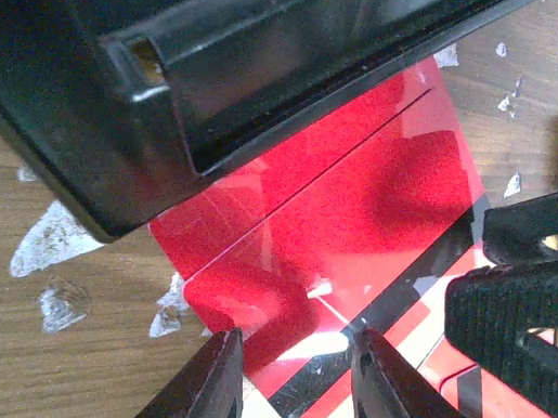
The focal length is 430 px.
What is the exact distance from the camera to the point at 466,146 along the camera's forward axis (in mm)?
122

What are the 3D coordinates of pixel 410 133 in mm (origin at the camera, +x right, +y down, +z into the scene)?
(35, -20, 113)

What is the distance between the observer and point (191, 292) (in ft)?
0.304

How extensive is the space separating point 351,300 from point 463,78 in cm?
7.0

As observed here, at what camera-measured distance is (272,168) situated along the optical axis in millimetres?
97

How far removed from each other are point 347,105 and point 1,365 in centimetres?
9.0

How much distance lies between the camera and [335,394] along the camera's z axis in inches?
4.37

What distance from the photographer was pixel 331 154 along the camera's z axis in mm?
103

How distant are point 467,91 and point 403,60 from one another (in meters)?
0.062

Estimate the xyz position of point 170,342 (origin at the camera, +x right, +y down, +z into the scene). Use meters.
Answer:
(-0.023, 0.029, 0.092)

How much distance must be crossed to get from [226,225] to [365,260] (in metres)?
0.039

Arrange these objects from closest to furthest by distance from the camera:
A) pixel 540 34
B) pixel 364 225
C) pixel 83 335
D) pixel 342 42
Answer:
pixel 342 42 < pixel 83 335 < pixel 364 225 < pixel 540 34

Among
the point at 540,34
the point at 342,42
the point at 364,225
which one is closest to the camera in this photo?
the point at 342,42

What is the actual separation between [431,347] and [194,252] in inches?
3.09

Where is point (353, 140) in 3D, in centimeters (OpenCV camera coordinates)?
(1.9, -1.7, 10.6)

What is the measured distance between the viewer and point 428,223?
11.9 centimetres

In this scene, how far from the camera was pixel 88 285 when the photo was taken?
0.084 m

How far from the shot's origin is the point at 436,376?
127 mm

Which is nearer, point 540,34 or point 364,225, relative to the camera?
point 364,225

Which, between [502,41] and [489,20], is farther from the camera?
[502,41]

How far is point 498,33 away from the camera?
0.123m

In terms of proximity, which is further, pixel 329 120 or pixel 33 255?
pixel 329 120

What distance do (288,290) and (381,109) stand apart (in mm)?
51
